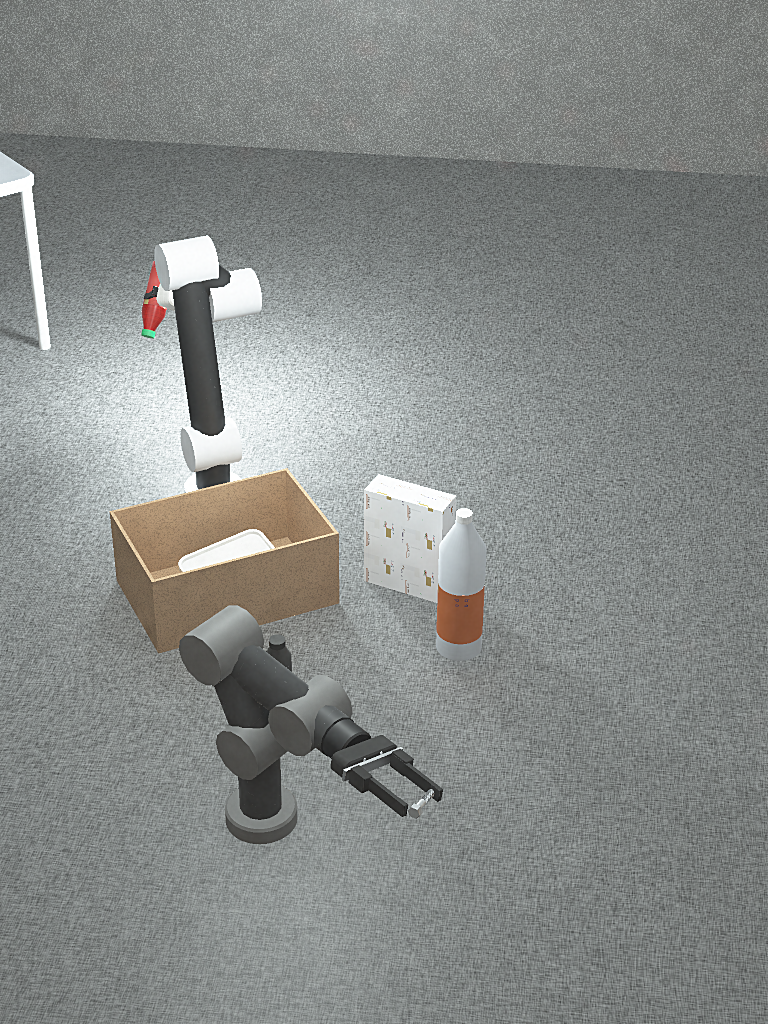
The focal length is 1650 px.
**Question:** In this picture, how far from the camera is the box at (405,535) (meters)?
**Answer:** approx. 3.25 m

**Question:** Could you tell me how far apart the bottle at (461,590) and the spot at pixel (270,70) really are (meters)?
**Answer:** approx. 2.64 m

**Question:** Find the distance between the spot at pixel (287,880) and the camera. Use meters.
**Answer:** approx. 2.68 m

